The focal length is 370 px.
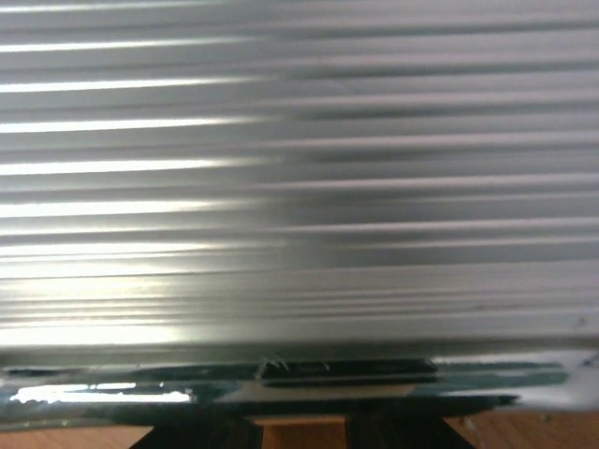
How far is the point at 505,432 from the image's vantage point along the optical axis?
0.096m
